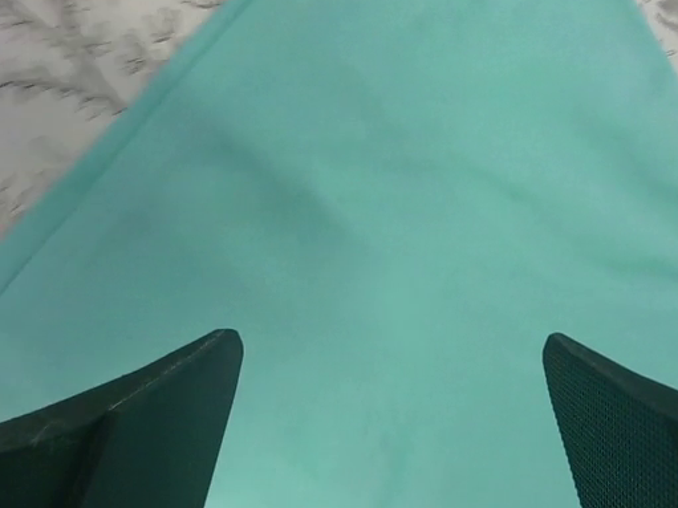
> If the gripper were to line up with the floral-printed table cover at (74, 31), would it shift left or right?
left
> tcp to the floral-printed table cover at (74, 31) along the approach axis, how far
11.1 centimeters
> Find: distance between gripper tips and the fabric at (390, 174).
12.0 centimeters
